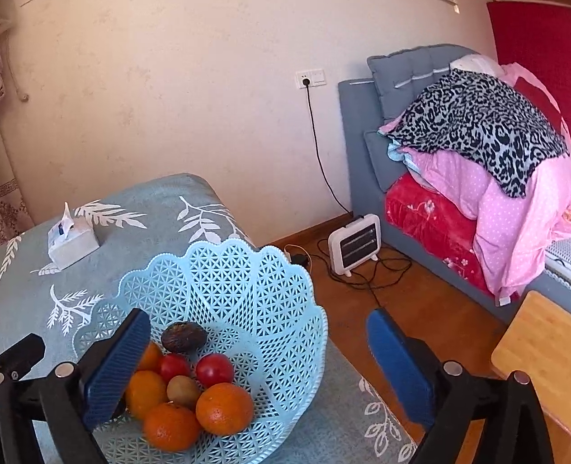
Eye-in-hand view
- Which is at less depth: the surface at x=406, y=241 or the fruit-filled blue basket at x=259, y=282? Answer in a sentence.
- In the comparison between the surface at x=406, y=241 and the fruit-filled blue basket at x=259, y=282, the closer to the camera is the fruit-filled blue basket at x=259, y=282.
- Which one is less deep in the scene, the surface at x=408, y=143 or the surface at x=196, y=386? Answer in a sentence.
- The nearer to the camera, of the surface at x=408, y=143 and the surface at x=196, y=386, is the surface at x=196, y=386.
- What is the depth value of the surface at x=436, y=221? Use centimeters. Answer in a sentence.
- From where the picture was taken, the surface at x=436, y=221 is about 111.1 centimeters away.
- What's the camera depth reading for the surface at x=115, y=242? Use centimeters. Answer in a sentence.
- Along the camera's viewing axis, the surface at x=115, y=242 is 42.0 centimeters out.
- Camera distance of the surface at x=251, y=45? Use centimeters. Answer in a sentence.
- The range from the camera to the surface at x=251, y=45 is 111.2 centimeters.
- How far off is the fruit-filled blue basket at x=259, y=282 from the surface at x=406, y=241? Use centimeters. Answer in a sentence.
- The segment joining the surface at x=406, y=241 and the fruit-filled blue basket at x=259, y=282 has a length of 128.4 centimeters.
